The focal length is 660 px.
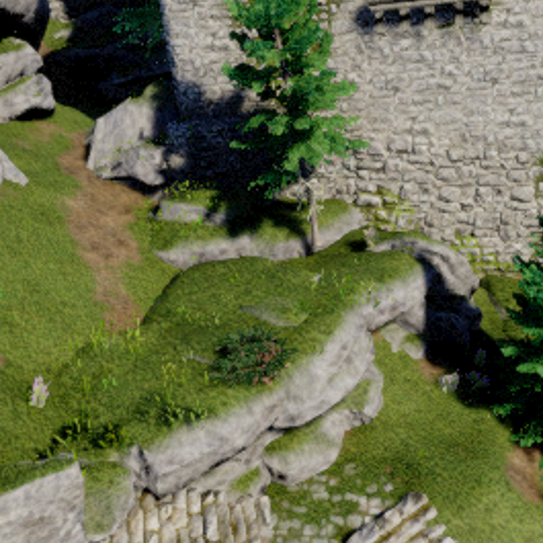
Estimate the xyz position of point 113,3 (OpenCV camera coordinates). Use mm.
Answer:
(-8976, -15391, 36513)

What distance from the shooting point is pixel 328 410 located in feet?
58.7

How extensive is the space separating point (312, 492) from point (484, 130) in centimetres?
1381

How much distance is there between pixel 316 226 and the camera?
21.9 meters

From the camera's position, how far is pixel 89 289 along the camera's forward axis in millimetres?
20113

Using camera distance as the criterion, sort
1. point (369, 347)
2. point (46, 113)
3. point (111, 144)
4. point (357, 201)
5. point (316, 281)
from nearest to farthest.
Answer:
point (369, 347) → point (316, 281) → point (357, 201) → point (111, 144) → point (46, 113)

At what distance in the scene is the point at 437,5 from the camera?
21342mm

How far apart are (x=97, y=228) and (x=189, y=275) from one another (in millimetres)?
3837

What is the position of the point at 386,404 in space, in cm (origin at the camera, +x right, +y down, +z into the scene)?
(319, 354, 1840)

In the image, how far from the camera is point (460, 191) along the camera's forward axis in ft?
77.3

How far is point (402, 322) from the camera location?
65.8ft

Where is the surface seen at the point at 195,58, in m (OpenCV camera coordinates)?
(-2.80, -7.98, 23.85)

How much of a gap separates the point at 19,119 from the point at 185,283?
12083 millimetres

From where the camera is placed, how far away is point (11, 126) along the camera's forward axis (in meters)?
26.9

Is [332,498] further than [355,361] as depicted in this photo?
No

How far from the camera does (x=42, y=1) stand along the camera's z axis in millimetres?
29125

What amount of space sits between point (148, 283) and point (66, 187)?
5.23 metres

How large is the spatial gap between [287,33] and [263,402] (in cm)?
1082

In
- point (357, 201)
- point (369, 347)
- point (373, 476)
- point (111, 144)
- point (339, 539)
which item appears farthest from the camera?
point (111, 144)

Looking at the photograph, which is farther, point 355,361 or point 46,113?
point 46,113

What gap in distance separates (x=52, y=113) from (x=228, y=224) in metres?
11.6

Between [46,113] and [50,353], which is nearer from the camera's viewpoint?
[50,353]

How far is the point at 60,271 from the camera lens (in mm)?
20093
